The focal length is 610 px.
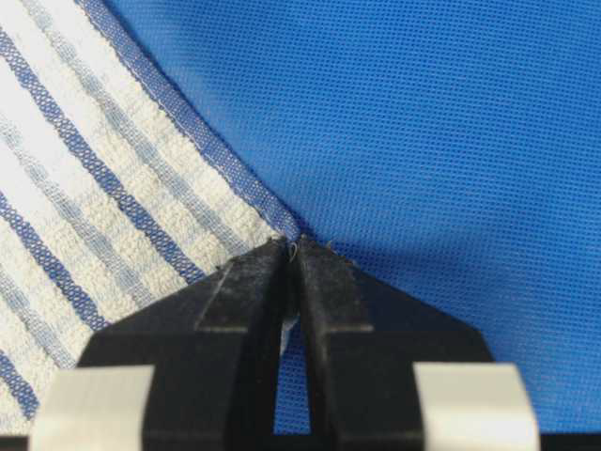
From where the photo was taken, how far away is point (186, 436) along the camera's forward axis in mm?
75

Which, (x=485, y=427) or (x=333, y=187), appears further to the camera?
(x=333, y=187)

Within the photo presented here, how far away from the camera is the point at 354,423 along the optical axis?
0.253 ft

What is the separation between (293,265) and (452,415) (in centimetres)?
7.0

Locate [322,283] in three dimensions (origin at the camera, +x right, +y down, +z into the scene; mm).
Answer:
(5, 9, 116)

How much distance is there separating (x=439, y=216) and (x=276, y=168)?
1.75 inches

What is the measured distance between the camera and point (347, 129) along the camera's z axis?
16.3 cm

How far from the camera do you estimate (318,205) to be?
16.1 centimetres

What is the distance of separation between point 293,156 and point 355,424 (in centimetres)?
9.6

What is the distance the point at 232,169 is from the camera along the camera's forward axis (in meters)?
0.17

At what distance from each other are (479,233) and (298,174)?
50 millimetres

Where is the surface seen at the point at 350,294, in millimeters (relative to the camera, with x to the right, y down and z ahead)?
(10, 11, 108)

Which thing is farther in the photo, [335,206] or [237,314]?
[335,206]

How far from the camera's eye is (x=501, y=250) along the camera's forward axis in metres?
0.16

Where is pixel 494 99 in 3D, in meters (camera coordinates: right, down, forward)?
(0.053, -0.036, 0.163)

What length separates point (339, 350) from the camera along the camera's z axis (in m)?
0.09

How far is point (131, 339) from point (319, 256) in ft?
0.20

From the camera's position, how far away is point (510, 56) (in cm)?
16.5

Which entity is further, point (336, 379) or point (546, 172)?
point (546, 172)

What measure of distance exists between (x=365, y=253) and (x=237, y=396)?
8.7cm

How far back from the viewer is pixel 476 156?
0.16 metres
